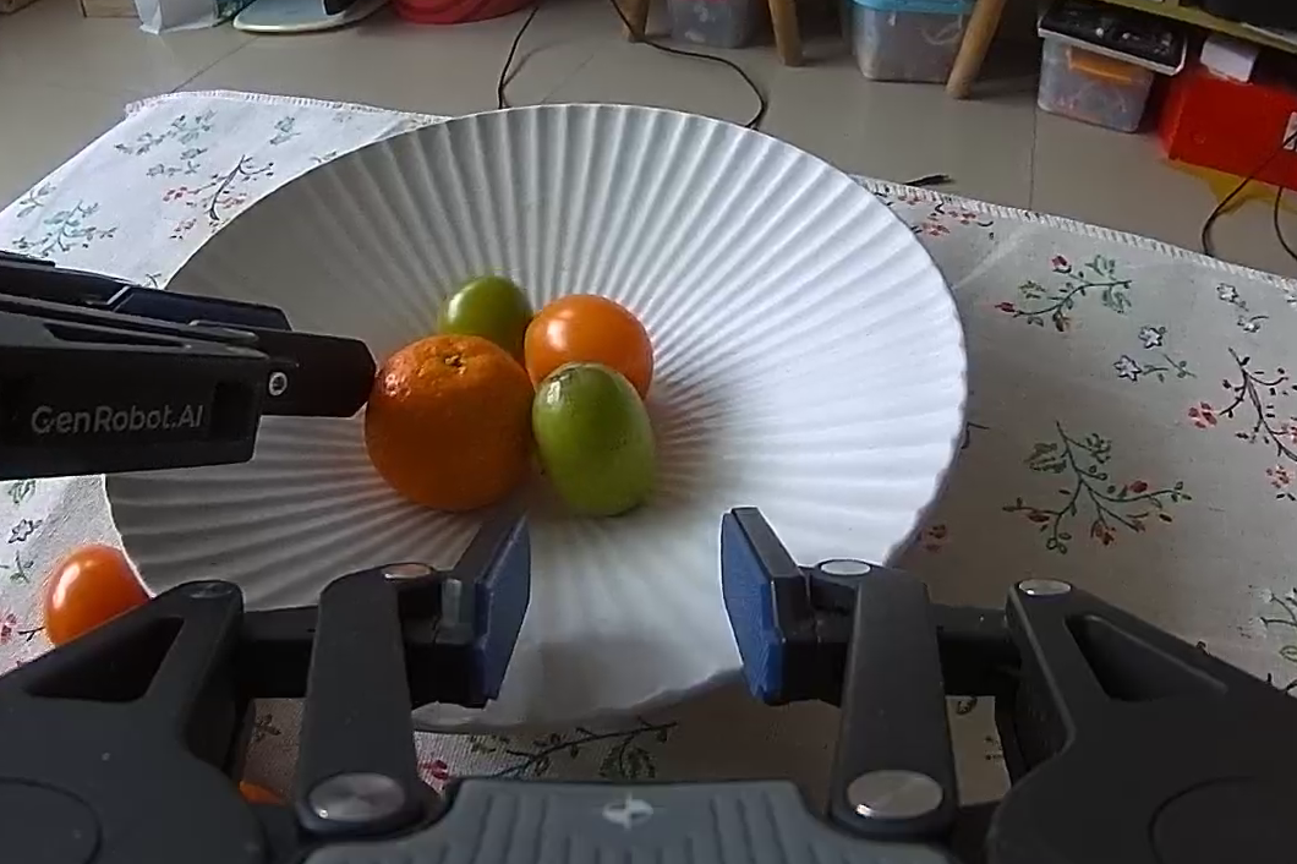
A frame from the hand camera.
Measured side to side, is the light green tomato at (594, 428) larger than 40 millimetres? Yes or no?
Answer: no
Tell me how wide the smoother orange fruit at (450, 402) is.
Answer: Roughly 37 millimetres.
Identify the one closer to the camera: the smoother orange fruit at (450, 402) or the ribbed white plate at (798, 318).
Answer: Closer: the smoother orange fruit
